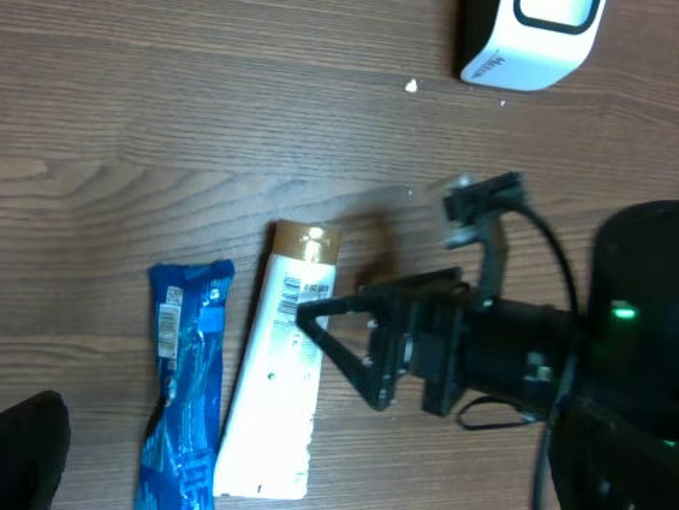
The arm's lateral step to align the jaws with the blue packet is 0.078 m left.
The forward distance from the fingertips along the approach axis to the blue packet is 0.205 m.
